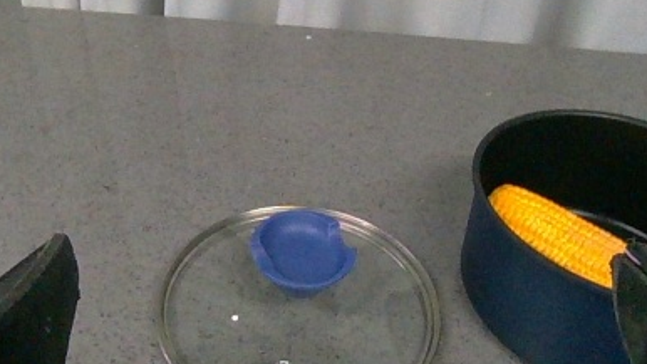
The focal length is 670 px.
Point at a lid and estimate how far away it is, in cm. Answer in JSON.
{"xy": [275, 356], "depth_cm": 37.4}
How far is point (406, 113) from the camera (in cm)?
59.8
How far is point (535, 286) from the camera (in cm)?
34.2
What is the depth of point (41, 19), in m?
0.767
